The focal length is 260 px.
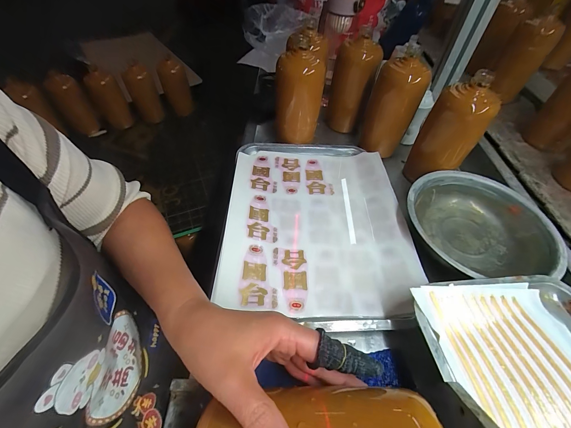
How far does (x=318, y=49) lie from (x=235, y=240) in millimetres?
401

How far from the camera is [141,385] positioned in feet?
0.85

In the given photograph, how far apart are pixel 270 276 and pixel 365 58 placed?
0.44 meters

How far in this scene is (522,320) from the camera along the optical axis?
285mm

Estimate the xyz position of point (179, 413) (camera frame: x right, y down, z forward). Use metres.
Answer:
(-0.101, 0.190, 0.247)

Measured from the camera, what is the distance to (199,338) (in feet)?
0.59

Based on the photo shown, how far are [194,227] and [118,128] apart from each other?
55.1 centimetres

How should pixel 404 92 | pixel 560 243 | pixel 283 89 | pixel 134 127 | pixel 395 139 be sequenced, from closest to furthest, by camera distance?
pixel 560 243, pixel 404 92, pixel 283 89, pixel 395 139, pixel 134 127

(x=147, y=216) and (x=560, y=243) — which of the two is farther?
(x=560, y=243)

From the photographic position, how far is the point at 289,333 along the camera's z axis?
19.4cm

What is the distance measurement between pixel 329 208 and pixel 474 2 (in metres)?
0.39

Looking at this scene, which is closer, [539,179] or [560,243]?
[560,243]

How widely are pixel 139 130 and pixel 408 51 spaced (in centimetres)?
88.2

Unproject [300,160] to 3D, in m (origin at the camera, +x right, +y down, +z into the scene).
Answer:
(0.029, -0.102, 0.500)

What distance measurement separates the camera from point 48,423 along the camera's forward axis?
16.3 cm

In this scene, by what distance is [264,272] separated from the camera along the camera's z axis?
34.7cm

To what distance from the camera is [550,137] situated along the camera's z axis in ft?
1.74

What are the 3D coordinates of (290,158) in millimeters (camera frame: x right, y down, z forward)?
(9, -109, 505)

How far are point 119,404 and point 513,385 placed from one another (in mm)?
366

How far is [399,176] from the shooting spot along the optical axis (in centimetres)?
51.5

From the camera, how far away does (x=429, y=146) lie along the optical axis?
1.498 ft

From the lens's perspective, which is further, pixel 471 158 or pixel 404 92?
pixel 471 158

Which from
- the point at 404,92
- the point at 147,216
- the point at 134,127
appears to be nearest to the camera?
the point at 147,216
